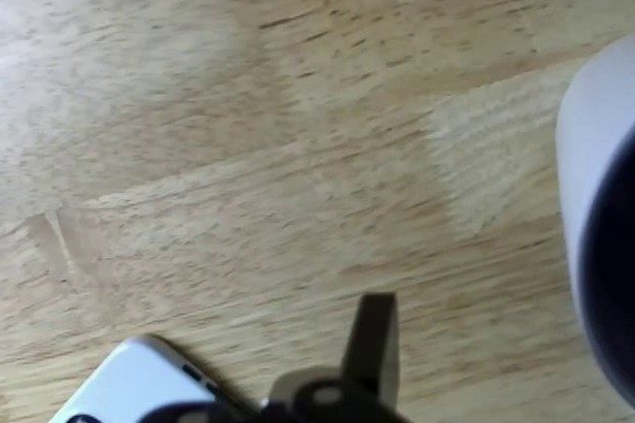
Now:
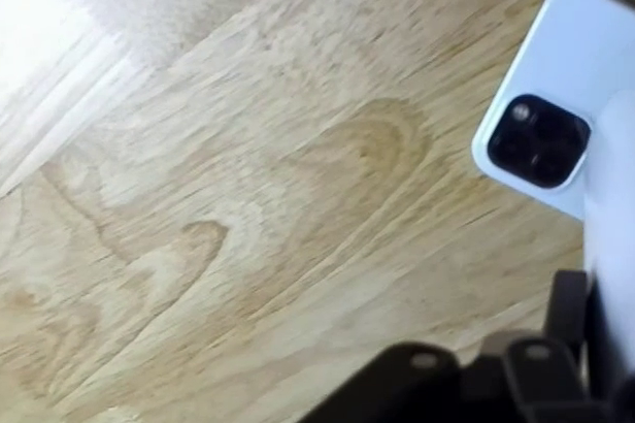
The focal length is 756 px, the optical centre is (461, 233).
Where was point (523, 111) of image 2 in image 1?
out of view
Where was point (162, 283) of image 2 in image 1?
out of view
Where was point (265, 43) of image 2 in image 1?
out of view
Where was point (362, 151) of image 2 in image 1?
out of view
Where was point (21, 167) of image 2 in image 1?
out of view
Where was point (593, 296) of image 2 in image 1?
moved
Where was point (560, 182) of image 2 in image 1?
out of view
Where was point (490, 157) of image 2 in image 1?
out of view
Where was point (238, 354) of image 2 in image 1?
out of view
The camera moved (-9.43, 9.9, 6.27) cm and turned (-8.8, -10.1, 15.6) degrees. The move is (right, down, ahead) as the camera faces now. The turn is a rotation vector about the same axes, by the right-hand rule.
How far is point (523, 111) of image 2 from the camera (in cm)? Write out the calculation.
Same point in image 1: out of view, so can't triangulate
Estimated depth ≈ 26.1 cm
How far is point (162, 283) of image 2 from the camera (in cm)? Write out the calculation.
Same point in image 1: out of view, so can't triangulate
Estimated depth ≈ 32.1 cm
